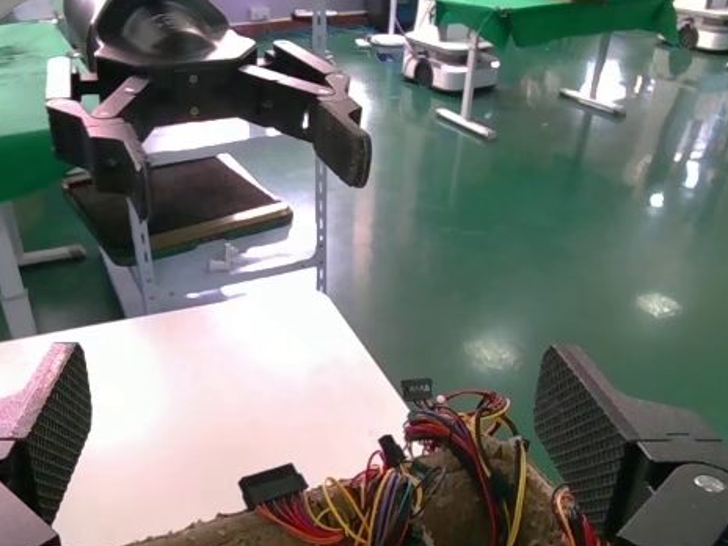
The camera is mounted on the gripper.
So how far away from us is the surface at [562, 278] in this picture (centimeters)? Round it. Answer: The distance between the lens and the surface at [562, 278] is 240 cm.
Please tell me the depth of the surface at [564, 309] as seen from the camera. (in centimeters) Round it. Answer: The surface at [564, 309] appears at a camera distance of 224 cm.
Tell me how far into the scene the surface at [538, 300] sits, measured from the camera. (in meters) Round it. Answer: The camera is separated from the surface at [538, 300] by 2.29 m.
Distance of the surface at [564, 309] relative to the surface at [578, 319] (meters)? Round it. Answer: From the surface at [578, 319] to the surface at [564, 309] it is 0.06 m.
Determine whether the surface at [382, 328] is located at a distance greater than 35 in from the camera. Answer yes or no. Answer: Yes.
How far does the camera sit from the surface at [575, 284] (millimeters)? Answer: The range from the camera to the surface at [575, 284] is 2381 mm.
